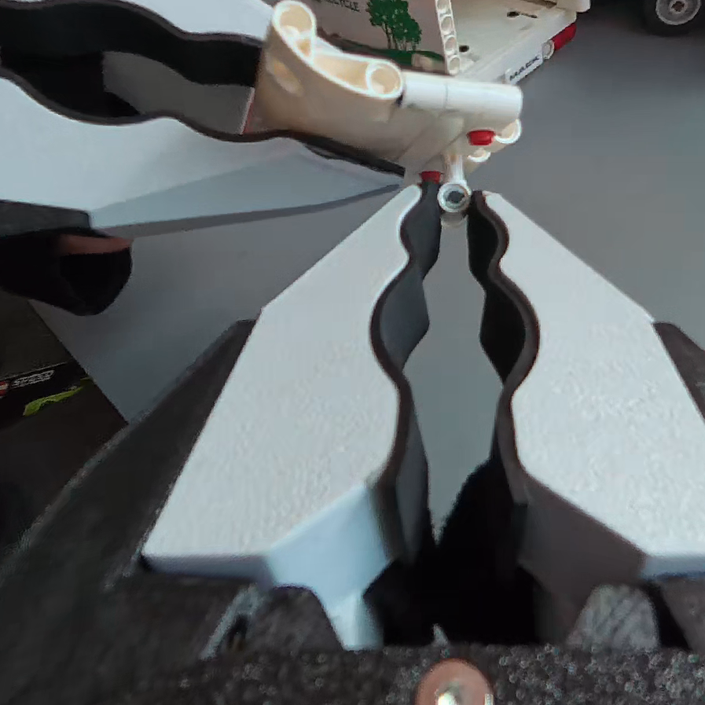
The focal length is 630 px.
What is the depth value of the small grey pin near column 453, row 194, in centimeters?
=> ~14 cm
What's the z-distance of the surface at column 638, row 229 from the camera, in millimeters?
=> ~194 mm
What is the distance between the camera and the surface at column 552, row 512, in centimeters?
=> ~7 cm
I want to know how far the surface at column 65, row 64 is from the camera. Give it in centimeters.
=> ~16 cm
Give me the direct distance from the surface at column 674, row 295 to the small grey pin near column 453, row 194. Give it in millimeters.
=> ~87 mm
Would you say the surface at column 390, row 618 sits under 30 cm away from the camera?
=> yep
